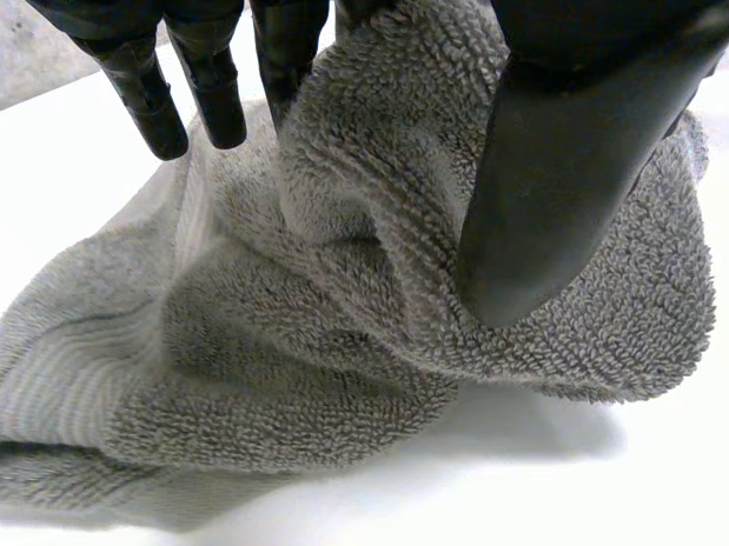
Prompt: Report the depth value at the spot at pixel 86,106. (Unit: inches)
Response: The spot at pixel 86,106 sits about 21.4 inches away.

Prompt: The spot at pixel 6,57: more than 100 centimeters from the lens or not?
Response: No

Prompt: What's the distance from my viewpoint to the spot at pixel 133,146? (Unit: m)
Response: 0.433 meters or so.

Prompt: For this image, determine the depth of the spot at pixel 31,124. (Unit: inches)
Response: 20.7 inches.

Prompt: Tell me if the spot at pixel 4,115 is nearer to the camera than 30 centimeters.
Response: No

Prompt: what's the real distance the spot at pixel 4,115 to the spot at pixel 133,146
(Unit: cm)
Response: Roughly 26.8 centimeters.

